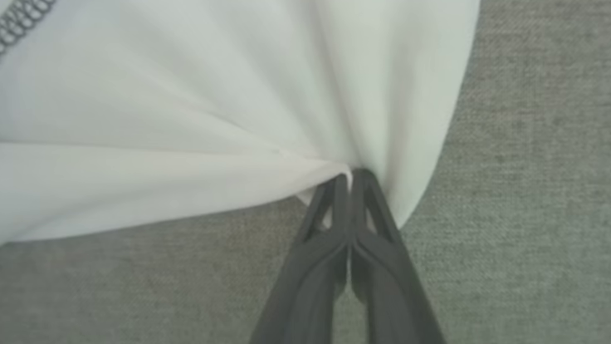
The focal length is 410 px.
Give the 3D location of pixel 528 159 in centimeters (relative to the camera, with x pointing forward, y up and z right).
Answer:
(10.0, 0.3, 5.7)

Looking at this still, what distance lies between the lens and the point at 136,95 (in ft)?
0.351

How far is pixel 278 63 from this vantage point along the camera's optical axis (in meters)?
0.101

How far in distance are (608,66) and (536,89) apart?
0.018 m

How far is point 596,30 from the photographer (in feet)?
0.302

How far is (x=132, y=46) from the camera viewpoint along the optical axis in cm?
10.3

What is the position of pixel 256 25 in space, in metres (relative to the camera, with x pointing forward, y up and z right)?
(0.099, 0.036, -0.012)

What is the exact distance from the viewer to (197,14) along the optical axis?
0.099m

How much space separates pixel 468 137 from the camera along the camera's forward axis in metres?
0.101

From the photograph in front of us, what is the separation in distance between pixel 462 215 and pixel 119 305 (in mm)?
98

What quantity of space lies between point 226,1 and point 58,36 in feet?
0.147

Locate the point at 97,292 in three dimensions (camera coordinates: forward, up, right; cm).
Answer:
(11.9, -3.3, -5.7)

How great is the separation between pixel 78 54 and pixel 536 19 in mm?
115

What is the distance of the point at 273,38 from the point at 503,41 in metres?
0.056

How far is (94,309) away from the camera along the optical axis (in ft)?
0.399

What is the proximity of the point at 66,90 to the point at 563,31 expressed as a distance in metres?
0.127

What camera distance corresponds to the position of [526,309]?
0.356ft

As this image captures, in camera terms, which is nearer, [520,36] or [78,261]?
[520,36]

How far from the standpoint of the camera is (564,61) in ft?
0.310
